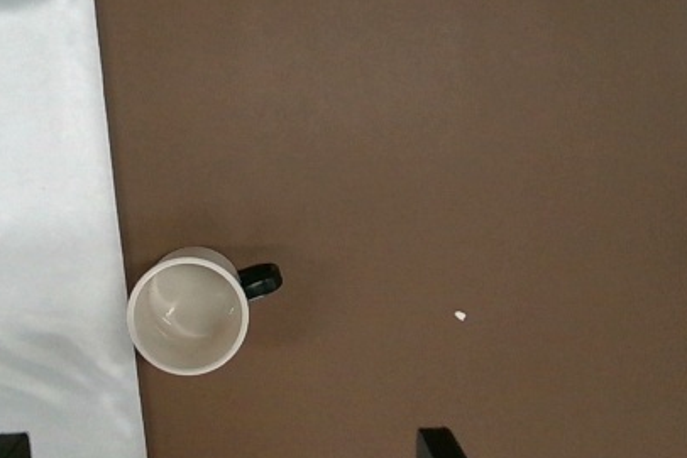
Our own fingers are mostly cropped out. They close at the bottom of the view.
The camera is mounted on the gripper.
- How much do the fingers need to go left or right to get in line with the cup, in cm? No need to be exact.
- 6 centimeters to the left
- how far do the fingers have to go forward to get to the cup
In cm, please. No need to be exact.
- Roughly 42 centimeters
